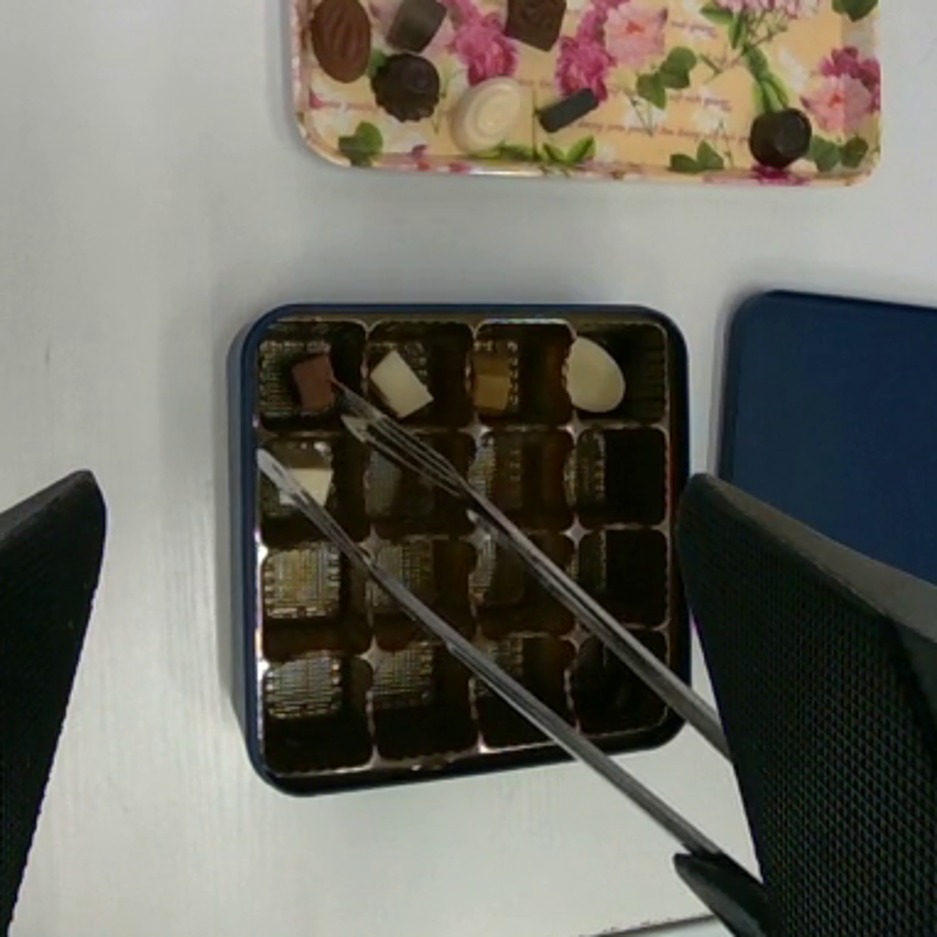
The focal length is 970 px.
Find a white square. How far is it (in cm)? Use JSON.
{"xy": [403, 381], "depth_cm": 39.1}
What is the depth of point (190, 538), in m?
0.395
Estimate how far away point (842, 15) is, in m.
0.482
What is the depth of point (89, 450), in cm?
38.4
